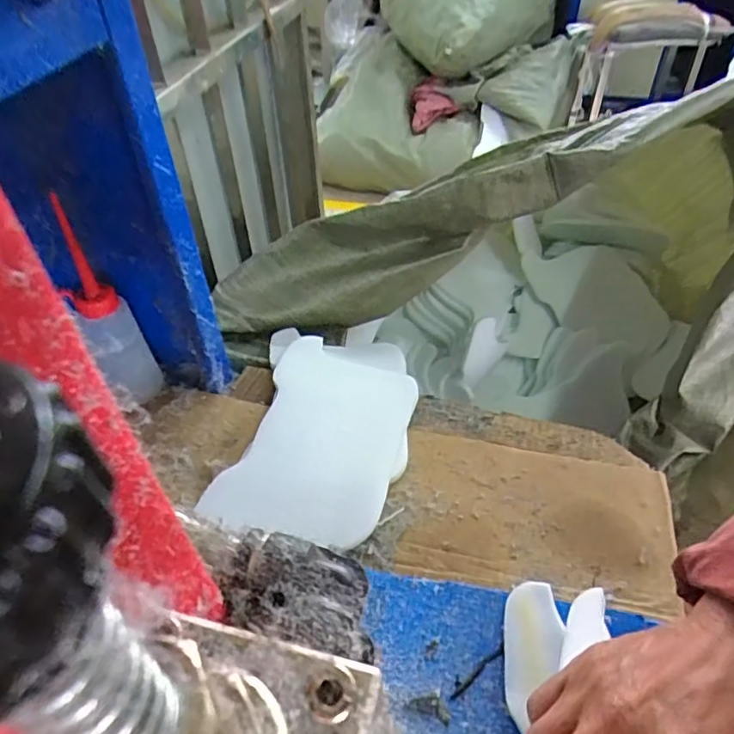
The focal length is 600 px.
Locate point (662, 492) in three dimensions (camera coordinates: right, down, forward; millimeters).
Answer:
(227, 96, 459)

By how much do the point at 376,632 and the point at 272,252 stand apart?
0.42 metres

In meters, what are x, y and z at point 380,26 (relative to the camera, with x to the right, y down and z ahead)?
(0.049, -1.266, 2.223)

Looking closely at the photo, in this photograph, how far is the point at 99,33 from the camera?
32.9 cm

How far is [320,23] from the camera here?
8.078ft

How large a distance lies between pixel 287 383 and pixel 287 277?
182 mm

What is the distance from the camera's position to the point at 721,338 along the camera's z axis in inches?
25.95

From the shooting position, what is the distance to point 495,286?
91.8 centimetres

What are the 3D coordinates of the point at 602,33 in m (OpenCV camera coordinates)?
(0.743, -1.049, 1.885)

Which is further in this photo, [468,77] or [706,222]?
[468,77]

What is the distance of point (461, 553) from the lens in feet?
1.41

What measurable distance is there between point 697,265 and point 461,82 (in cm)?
136.3

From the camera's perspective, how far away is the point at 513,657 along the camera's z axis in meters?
0.37

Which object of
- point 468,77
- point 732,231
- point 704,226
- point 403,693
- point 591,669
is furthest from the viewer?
point 468,77

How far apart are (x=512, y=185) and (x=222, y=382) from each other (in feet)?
1.21

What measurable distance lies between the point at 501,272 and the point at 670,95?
1835 millimetres

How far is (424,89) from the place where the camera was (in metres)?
2.03

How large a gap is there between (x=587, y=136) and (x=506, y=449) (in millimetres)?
395

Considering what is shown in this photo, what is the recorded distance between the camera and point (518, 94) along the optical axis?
1932 millimetres

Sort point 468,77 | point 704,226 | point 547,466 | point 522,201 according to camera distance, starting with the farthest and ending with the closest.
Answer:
point 468,77 > point 704,226 > point 522,201 > point 547,466

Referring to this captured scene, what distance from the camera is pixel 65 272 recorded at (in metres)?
0.47

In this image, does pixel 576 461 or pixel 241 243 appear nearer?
pixel 576 461
